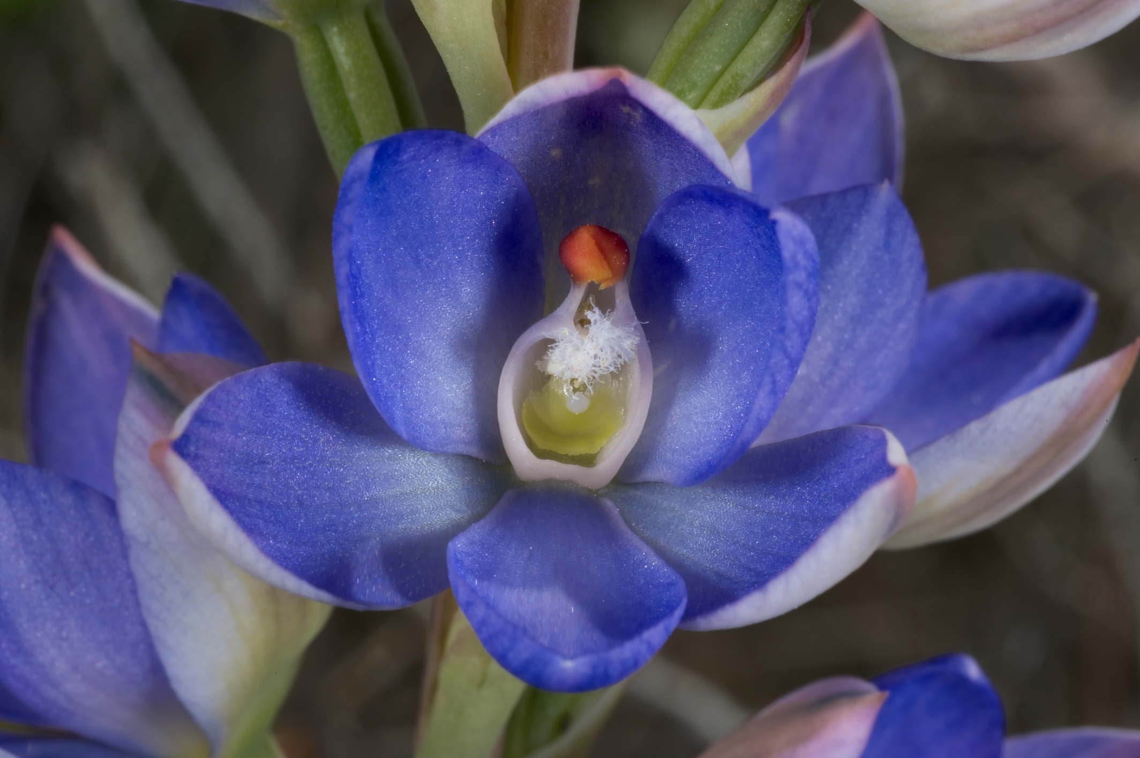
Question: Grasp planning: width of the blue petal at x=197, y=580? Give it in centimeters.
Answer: 0.7 centimetres.

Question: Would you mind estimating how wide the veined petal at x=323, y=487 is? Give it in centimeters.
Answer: 0.8 centimetres.

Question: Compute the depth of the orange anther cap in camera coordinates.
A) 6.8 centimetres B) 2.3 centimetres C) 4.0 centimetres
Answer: A)

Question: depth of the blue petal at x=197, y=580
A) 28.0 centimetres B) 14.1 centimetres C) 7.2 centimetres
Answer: C)

